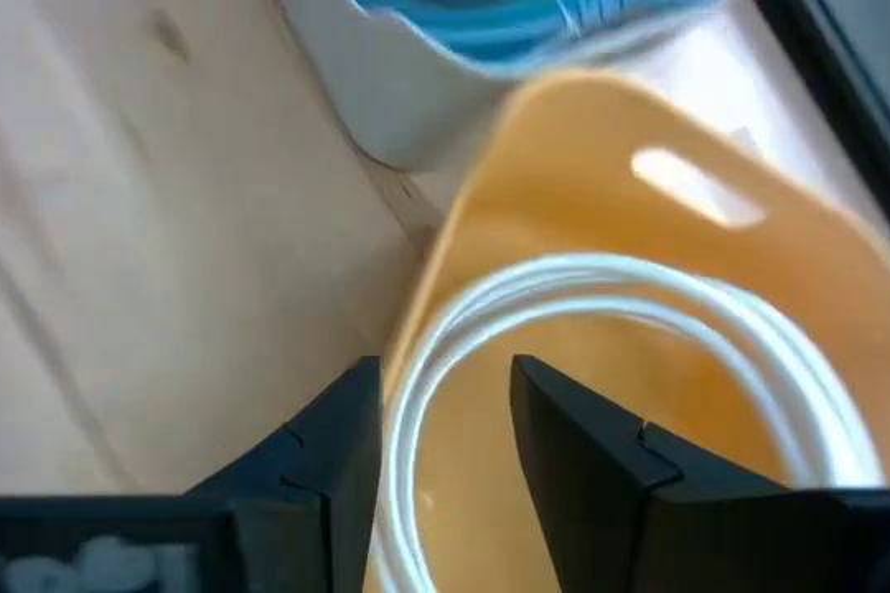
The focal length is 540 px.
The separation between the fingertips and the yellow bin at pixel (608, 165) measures 102 millimeters.
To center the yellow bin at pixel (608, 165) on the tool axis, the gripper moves 54 millimeters to the right and 34 millimeters up.
